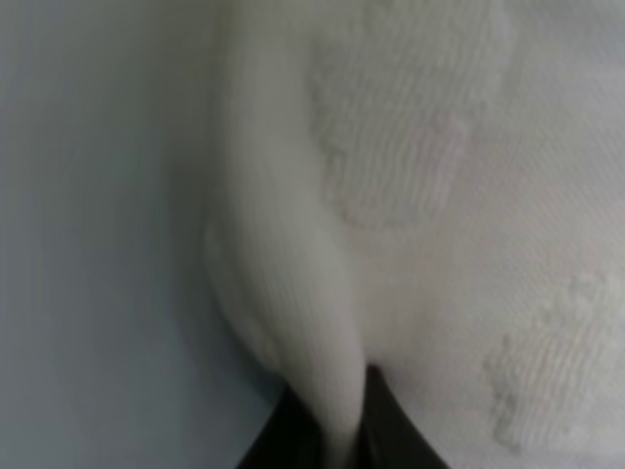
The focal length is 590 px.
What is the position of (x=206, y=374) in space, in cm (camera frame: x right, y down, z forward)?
(-2.1, 2.6, 11.3)

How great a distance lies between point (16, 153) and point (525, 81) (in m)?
0.08

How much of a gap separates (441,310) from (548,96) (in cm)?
4.1

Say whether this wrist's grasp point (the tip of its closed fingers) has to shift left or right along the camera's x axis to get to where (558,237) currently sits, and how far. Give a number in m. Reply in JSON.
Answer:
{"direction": "right", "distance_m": 0.041}

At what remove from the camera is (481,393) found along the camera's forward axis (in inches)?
4.47

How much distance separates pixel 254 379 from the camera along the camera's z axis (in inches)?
4.48

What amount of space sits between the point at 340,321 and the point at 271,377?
0.75 inches

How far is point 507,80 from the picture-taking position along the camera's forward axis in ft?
0.32

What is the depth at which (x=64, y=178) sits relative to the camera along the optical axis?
0.10 meters

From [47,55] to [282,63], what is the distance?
0.04 m

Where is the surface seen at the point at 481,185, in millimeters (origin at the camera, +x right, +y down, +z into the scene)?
(29, -9, 102)

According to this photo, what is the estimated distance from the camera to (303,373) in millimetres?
98

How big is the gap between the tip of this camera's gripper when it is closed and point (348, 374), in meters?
0.02

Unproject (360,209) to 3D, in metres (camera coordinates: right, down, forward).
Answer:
(0.008, -0.005, 0.101)

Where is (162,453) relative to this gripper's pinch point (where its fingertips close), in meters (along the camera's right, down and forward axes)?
(-0.033, 0.014, 0.001)

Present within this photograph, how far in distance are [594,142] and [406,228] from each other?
0.114ft

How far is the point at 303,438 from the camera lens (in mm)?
93

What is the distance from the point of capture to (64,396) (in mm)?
113

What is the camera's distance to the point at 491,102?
0.10 meters

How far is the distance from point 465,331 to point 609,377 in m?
0.03

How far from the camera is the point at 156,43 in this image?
91 mm
